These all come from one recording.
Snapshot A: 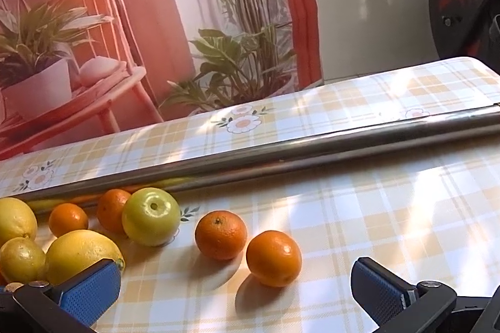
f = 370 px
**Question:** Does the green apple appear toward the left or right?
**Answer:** Left.

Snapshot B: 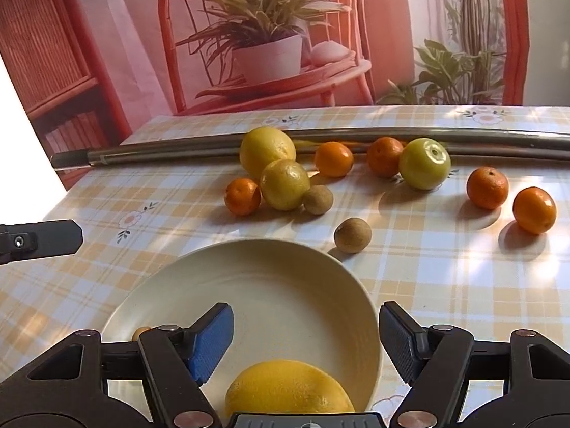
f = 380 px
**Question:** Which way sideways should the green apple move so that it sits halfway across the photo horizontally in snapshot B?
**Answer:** Left.

